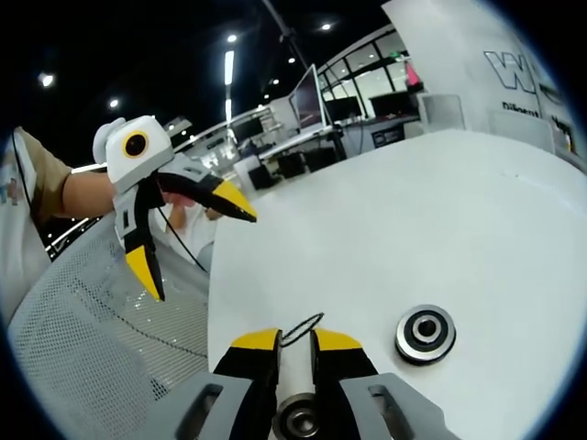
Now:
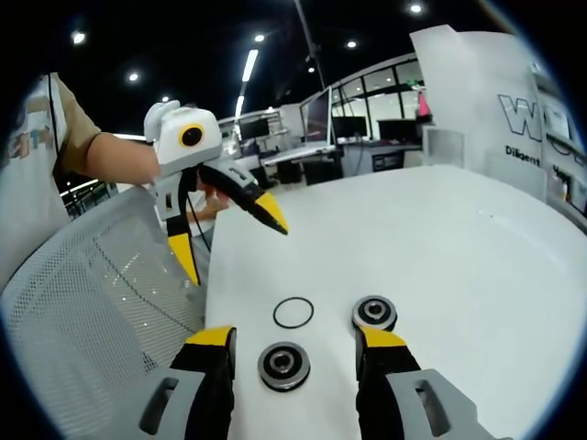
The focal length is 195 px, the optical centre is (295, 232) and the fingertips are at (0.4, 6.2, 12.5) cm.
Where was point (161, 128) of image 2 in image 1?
[106, 146]
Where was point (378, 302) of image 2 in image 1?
[430, 317]
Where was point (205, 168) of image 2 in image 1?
[162, 175]
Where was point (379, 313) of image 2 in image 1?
[432, 335]
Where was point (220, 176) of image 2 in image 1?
[175, 178]
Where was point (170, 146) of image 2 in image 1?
[117, 161]
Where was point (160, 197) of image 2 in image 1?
[118, 216]
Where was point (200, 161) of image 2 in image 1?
[153, 169]
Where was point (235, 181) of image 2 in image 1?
[190, 179]
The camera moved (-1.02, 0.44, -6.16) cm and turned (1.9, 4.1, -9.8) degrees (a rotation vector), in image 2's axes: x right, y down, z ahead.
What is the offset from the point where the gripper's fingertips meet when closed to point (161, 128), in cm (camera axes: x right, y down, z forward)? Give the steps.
Match in image 1: (106, 146)
Lens distortion: too large to triangulate
Depth ~ 13.8 cm
Right of the camera ~ -13.3 cm
Down from the camera ~ -10.3 cm
Offset = (right, down, depth) - fingertips = (-13.3, -10.3, 13.8) - (0.4, 6.2, 12.5) = (-13.7, -16.5, 1.3) cm
Between the fingers? no
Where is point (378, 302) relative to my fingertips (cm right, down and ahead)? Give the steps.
Match in image 1: (430, 317)
Lens distortion: too large to triangulate
Depth ~ 16.1 cm
Right of the camera ~ 7.7 cm
Down from the camera ~ 6.5 cm
Offset = (right, down, depth) - fingertips = (7.7, 6.5, 16.1) - (0.4, 6.2, 12.5) = (7.3, 0.3, 3.6) cm
Between the fingers? no
